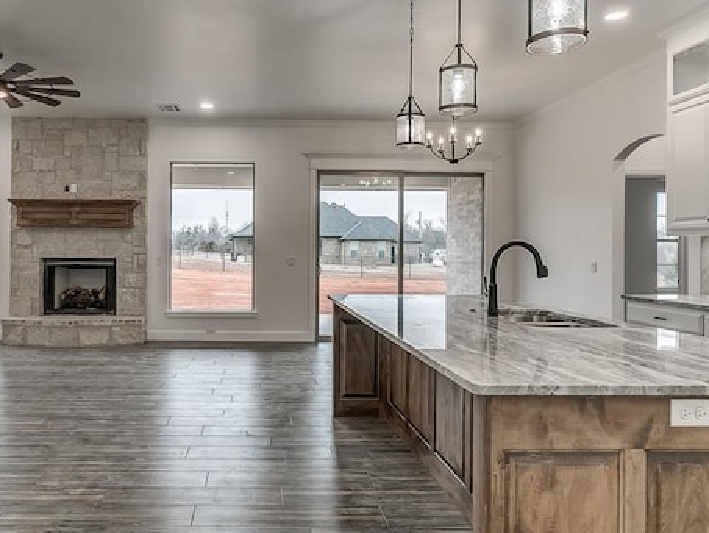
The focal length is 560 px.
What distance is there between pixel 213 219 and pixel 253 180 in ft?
2.68

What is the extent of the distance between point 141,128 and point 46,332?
3.00 metres

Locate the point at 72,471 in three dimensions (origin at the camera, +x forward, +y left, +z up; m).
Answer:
(3.08, 1.59, -1.15)

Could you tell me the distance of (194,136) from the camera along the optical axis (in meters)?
7.68

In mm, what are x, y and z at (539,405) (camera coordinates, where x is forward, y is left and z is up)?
(1538, -492, -372)

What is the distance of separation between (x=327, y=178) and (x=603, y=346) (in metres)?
6.15

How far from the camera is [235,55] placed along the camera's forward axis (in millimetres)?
5089

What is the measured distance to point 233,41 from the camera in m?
4.74

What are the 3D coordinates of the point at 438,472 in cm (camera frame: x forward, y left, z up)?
(294, -43, -106)

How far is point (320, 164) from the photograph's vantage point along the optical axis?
7.78 metres

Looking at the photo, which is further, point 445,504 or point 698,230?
point 698,230

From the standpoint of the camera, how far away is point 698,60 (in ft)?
14.4

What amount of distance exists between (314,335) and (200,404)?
3.39 m

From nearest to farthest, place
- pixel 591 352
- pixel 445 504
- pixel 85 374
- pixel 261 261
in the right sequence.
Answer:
pixel 591 352 < pixel 445 504 < pixel 85 374 < pixel 261 261

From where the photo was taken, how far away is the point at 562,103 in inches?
262

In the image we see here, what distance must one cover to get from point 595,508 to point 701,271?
157 inches

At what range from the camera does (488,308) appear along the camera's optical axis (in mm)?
3213

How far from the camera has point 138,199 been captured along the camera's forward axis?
24.8ft

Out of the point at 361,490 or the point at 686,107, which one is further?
the point at 686,107

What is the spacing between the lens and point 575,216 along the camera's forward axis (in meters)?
6.37

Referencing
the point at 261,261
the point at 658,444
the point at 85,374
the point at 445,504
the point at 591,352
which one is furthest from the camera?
the point at 261,261

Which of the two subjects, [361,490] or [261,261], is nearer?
[361,490]

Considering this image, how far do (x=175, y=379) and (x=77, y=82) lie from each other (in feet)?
11.0
